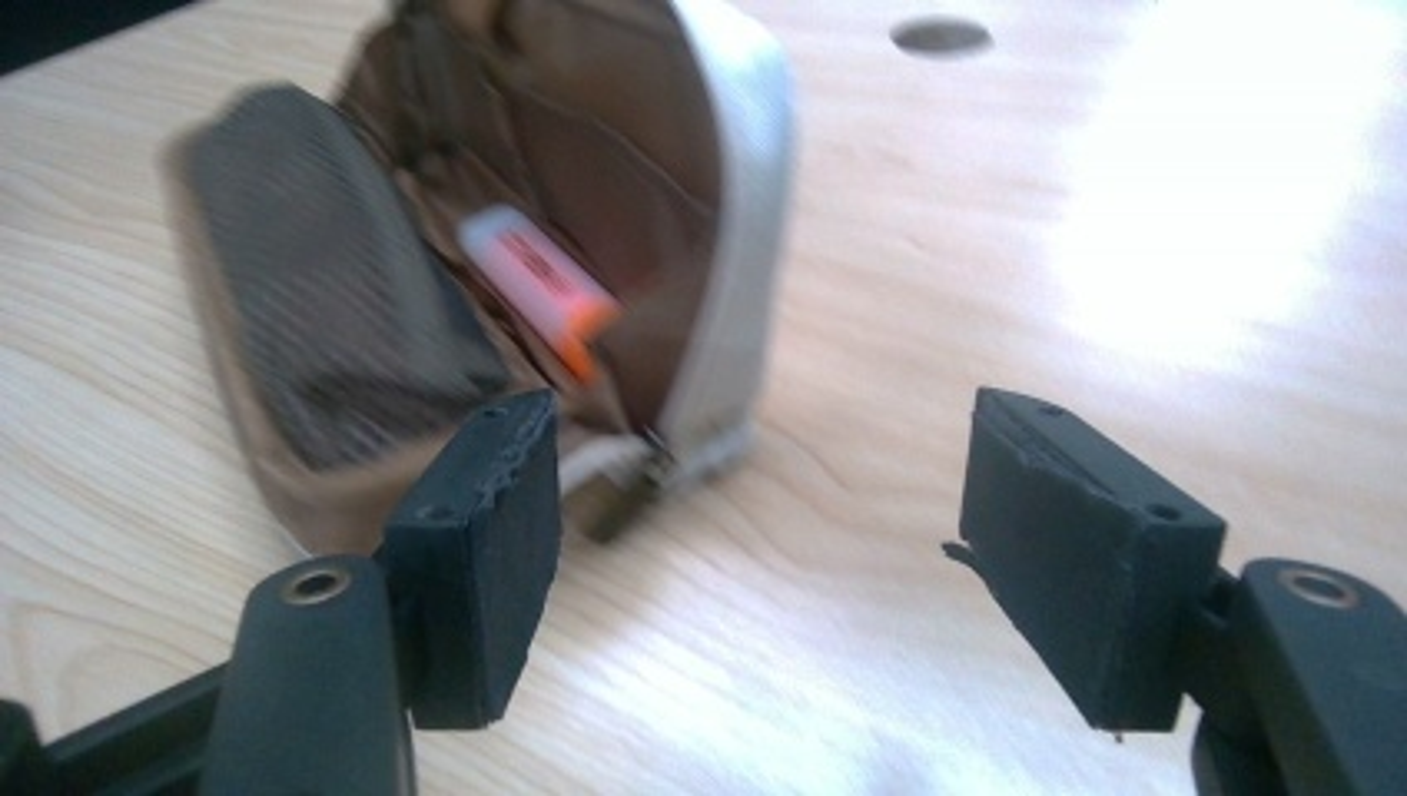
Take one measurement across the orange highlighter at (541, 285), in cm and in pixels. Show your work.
Physical span ~ 2.5 cm
Opposite edges: (515, 309), (572, 259)
Span in the image = sqrt((572 - 515)**2 + (309 - 259)**2) = 76 px
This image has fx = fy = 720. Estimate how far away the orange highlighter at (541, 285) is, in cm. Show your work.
Depth = focal length * physical span / span in the image = 720 * 2.5 / 76 = 23.7 cm
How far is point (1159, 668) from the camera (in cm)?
7.0
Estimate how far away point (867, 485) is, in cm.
18.4
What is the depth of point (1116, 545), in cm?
6.9
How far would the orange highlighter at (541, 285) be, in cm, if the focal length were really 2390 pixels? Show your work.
Depth = focal length * physical span / span in the image = 2390 * 2.5 / 76 = 78.6 cm
